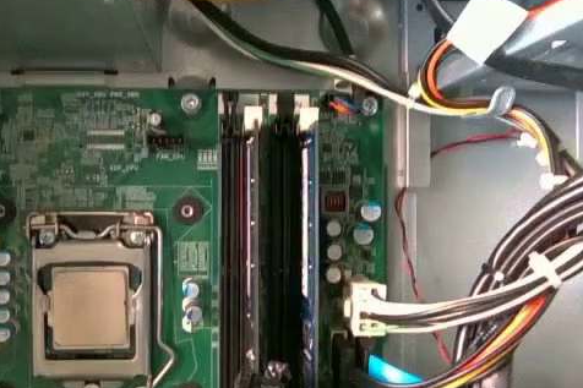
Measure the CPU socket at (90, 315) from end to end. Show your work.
Actual size ≈ 6.7 cm
Endpoints: (90, 212), (90, 380)
Size in the image = 380 - 212 = 168 px
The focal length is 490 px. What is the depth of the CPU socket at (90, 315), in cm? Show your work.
Depth = focal length × actual size / size in the image = 490 × 6.7 / 168 = 19.5 cm
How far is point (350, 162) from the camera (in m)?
0.199
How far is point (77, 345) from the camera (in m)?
0.190
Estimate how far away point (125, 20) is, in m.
0.147
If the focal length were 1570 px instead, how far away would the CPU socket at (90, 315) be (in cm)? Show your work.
Depth = focal length × actual size / size in the image = 1570 × 6.7 / 168 = 62.6 cm
